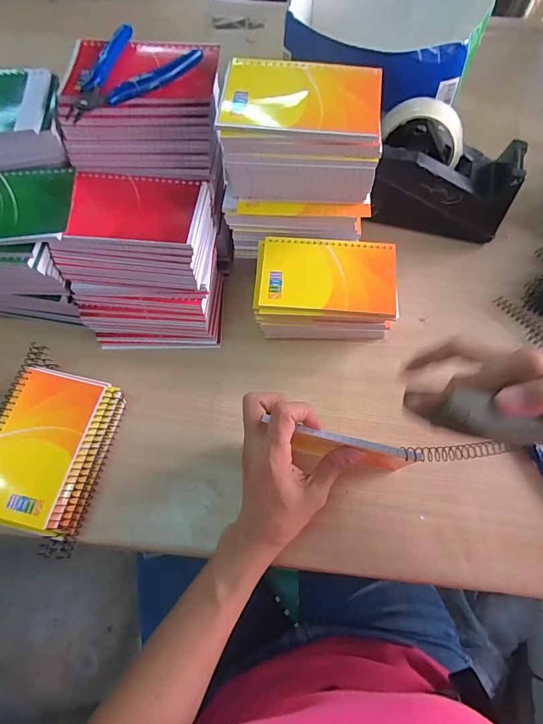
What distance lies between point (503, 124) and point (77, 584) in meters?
1.523

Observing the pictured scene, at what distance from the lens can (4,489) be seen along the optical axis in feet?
1.140

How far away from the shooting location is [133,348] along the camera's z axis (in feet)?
1.493

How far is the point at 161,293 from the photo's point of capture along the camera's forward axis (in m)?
0.394

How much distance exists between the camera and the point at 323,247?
0.407m

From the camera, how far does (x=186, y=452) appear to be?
395 millimetres

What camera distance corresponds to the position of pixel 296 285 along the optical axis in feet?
1.288

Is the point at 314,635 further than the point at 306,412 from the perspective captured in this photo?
Yes

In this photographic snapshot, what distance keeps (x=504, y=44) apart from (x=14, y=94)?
75.1 centimetres

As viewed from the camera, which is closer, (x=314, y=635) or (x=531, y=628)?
(x=314, y=635)

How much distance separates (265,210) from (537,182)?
0.380 m

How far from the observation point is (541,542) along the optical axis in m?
0.361

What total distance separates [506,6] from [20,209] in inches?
82.24

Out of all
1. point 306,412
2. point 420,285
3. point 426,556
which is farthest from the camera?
point 420,285

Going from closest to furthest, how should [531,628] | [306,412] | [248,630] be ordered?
[306,412] < [248,630] < [531,628]

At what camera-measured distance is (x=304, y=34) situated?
0.445m

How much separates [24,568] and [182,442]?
1267 mm

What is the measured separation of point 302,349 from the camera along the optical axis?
1.448 feet

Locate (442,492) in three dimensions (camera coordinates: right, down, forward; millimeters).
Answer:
(163, 125, 377)

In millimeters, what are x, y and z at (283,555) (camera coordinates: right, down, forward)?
(11, 172, 352)

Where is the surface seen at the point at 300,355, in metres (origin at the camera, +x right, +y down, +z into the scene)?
(0.031, -0.006, 0.439)

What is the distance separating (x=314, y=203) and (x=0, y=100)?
0.966 feet

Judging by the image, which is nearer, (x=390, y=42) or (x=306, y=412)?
(x=306, y=412)
